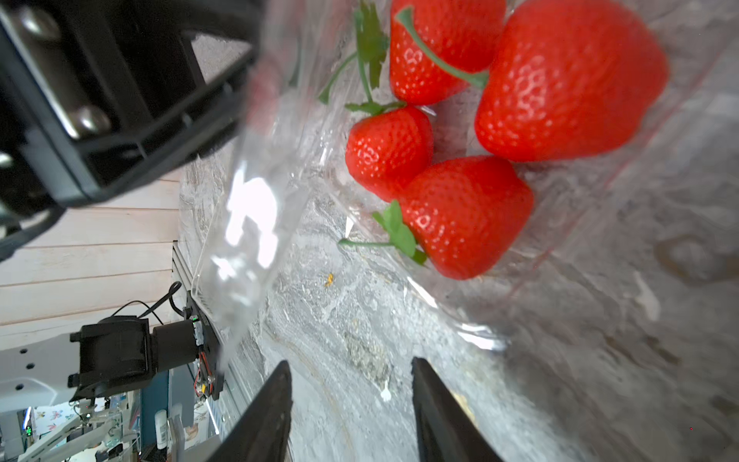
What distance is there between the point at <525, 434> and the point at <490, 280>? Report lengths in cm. Roughly 5.3 cm in a straight line.
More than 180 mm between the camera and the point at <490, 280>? No
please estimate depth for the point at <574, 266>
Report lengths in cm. It's roughly 8.5 cm from the lens.
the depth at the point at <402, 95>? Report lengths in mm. It's 100 mm away.
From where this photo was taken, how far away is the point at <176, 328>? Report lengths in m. It's about 0.381 m away.
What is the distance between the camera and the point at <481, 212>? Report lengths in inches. Maybe 3.1 in.
